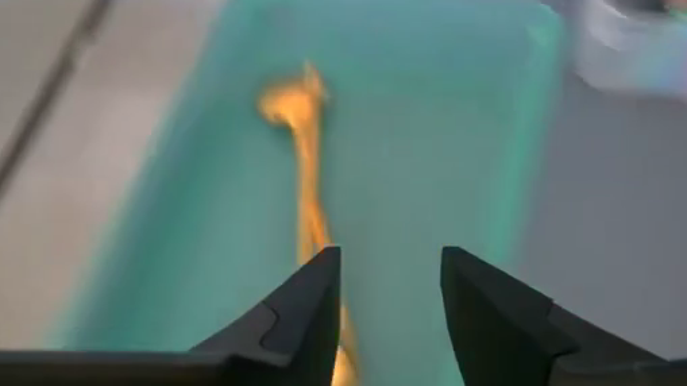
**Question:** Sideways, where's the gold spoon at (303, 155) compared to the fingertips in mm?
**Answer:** Left: 40 millimeters

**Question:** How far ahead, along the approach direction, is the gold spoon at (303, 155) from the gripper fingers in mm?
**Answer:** 170 millimeters

